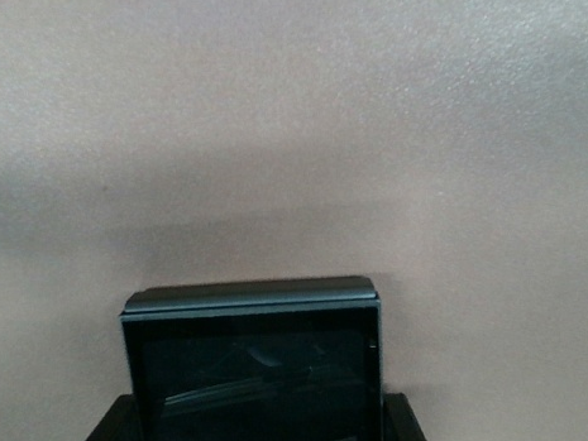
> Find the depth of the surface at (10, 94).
13.4 cm.
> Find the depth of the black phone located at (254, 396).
13.2 cm.
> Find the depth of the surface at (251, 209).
13.9 cm.
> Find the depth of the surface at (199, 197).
13.9 cm.
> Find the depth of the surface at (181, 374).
13.1 cm.
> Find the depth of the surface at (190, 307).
12.9 cm.
